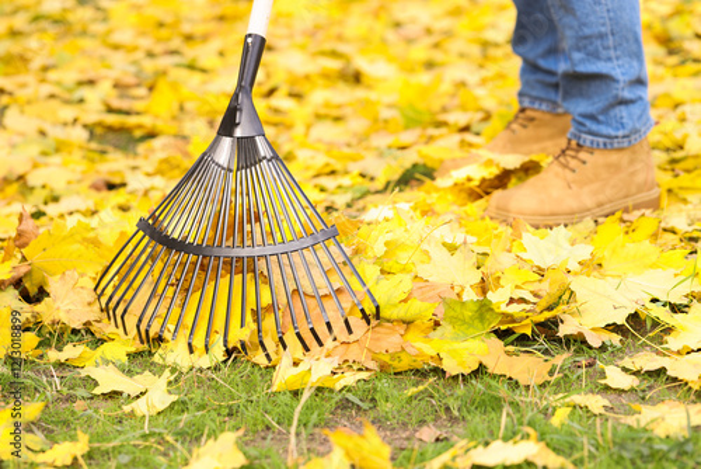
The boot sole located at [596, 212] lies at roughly 165.3 cm from the camera.
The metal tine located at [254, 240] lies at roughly 134.4 cm from the camera.
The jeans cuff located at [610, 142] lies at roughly 162.6 cm from the camera.
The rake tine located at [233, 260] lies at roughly 134.3 cm from the camera.
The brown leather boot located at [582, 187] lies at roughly 164.2 cm from the camera.
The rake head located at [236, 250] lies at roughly 134.0 cm from the camera.
